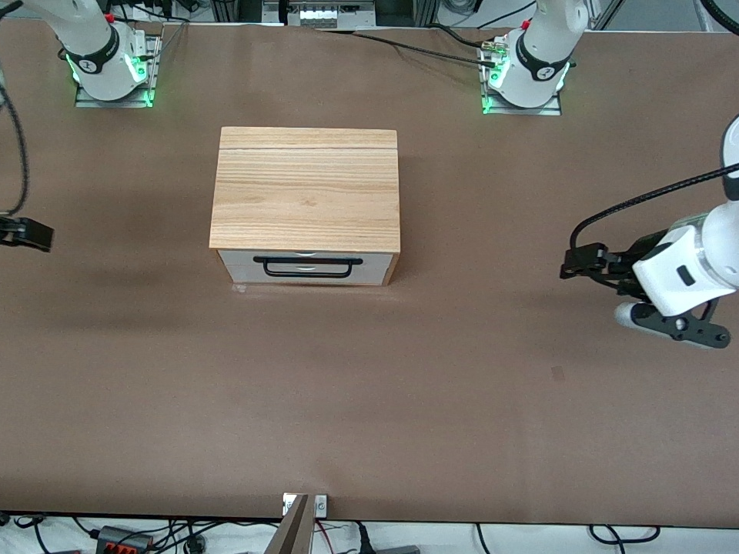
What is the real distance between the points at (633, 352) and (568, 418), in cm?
21.0
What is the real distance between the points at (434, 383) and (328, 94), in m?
0.748
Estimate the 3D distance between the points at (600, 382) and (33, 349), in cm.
119.0
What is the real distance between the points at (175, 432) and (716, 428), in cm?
108.6
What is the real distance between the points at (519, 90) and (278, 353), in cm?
85.9
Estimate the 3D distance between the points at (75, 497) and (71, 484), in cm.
2.6
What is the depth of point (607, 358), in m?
1.055
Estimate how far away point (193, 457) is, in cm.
99.5
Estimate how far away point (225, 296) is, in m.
1.104
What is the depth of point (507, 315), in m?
1.085
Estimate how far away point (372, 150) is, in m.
0.972
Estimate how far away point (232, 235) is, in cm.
91.7
